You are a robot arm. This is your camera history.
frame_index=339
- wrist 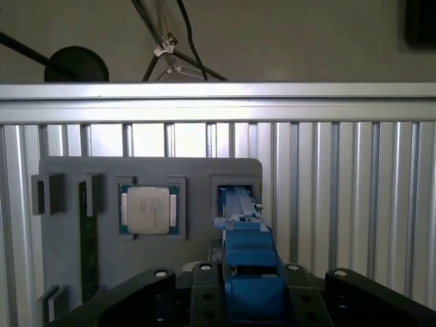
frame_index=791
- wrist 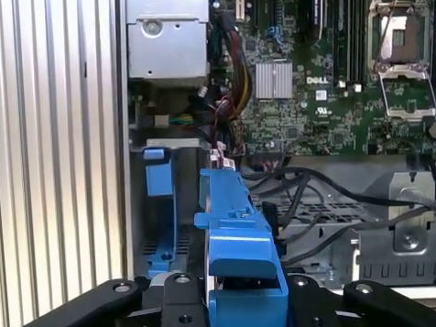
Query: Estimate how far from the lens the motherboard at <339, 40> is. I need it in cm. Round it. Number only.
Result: 45
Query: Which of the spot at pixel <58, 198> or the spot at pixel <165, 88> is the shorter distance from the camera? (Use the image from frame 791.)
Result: spot at pixel <165, 88>
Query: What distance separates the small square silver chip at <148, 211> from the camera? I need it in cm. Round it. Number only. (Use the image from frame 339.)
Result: 24
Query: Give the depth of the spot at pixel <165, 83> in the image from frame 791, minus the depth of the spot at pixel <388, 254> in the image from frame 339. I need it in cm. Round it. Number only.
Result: 6
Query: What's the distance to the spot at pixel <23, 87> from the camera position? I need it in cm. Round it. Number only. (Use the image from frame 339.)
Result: 25
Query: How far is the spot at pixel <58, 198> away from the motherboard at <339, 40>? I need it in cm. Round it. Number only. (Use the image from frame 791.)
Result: 42
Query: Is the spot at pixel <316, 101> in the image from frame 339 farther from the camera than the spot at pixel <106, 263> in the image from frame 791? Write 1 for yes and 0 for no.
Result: 0
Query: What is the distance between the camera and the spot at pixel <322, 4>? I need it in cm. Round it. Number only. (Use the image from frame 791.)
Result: 37
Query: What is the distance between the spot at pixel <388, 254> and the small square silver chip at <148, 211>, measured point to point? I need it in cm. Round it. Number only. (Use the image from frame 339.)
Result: 24
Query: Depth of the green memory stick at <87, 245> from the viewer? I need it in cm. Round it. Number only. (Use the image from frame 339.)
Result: 24
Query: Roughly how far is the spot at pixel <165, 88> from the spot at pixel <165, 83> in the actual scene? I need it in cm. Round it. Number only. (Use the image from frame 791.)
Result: 5
